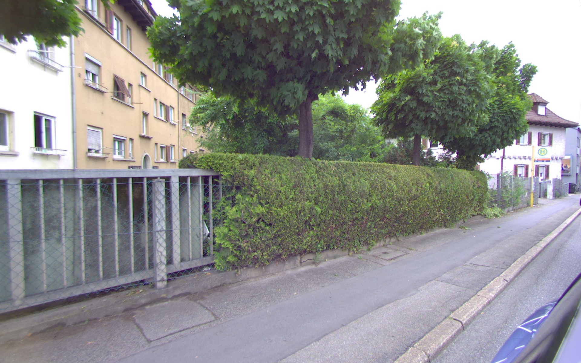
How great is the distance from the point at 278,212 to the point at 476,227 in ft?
23.1

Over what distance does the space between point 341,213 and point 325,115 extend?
9.71 m

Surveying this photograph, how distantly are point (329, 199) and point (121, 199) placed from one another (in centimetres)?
284

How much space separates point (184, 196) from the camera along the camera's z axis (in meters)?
3.49

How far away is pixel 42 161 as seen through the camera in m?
10.2

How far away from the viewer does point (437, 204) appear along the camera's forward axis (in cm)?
746

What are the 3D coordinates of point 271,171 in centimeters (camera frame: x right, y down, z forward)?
(-19, -9, 396)

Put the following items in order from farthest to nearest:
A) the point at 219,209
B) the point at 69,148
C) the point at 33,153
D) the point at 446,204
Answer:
the point at 69,148 → the point at 33,153 → the point at 446,204 → the point at 219,209

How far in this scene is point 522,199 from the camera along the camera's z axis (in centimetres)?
1423

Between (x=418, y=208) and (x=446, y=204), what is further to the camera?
(x=446, y=204)

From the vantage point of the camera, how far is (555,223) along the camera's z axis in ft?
33.3

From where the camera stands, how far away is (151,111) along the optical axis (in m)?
19.8

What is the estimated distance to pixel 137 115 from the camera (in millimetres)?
17638

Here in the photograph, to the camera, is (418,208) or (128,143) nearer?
(418,208)

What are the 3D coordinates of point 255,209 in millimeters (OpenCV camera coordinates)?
(-394, 379, 3767)

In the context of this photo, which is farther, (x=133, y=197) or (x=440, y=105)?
(x=440, y=105)

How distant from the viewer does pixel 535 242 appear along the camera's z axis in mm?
6939

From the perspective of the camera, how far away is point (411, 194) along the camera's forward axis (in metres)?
6.45

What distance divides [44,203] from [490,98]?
951 centimetres

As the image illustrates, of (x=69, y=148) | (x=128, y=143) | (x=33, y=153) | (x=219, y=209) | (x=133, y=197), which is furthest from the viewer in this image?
(x=128, y=143)

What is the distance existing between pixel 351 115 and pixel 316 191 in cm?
874

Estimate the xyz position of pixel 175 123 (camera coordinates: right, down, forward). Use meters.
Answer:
(-9.03, -4.26, 24.27)

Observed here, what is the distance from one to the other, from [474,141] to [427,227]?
14.5 feet
